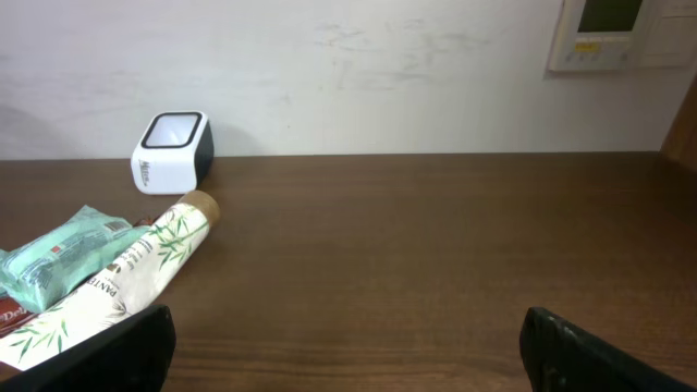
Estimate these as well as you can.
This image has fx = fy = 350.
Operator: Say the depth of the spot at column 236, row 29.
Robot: 0.535 m
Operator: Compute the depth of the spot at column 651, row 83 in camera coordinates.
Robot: 0.576 m
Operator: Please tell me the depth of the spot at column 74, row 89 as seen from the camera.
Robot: 0.578 m
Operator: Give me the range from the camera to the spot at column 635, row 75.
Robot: 0.569 m
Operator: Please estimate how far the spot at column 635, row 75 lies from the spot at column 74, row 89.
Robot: 0.920 m
